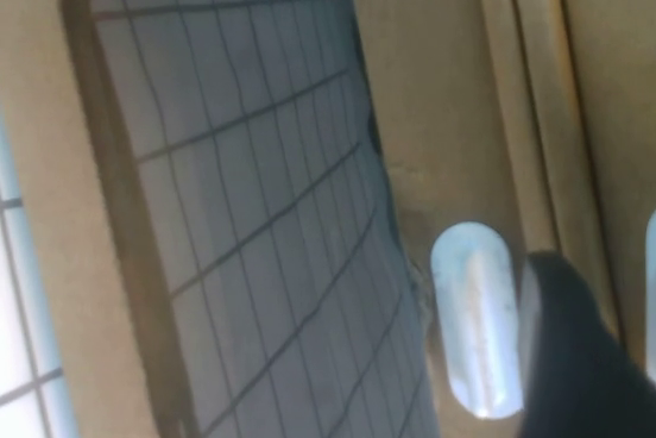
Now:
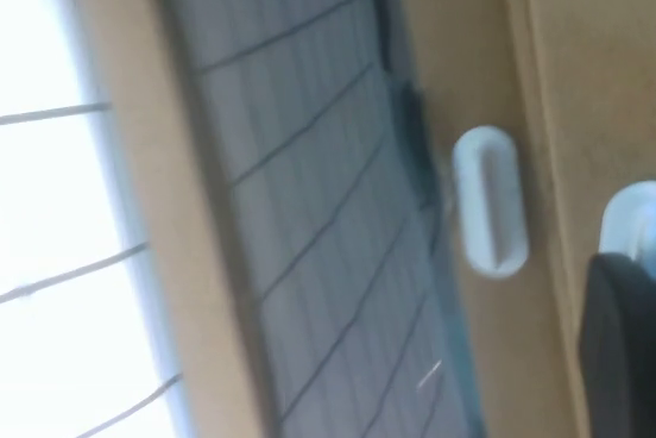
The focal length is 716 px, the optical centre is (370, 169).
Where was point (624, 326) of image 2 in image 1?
on the gripper
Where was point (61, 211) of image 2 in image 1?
out of view
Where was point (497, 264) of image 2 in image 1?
[486, 406]
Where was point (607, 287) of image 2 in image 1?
on the gripper
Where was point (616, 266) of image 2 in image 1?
on the gripper
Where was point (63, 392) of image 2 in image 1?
out of view
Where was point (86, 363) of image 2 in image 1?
out of view
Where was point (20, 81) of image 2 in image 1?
out of view
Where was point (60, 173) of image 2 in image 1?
out of view
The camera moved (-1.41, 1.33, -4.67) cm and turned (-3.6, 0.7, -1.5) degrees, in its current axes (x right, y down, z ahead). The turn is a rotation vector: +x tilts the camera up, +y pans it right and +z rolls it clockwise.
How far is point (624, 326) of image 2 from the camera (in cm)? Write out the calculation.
Match in image 1: it moves with the camera, so can't triangulate
Depth ≈ 9.5 cm
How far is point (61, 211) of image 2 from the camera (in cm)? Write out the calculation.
Match in image 1: out of view, so can't triangulate
Depth ≈ 23.1 cm
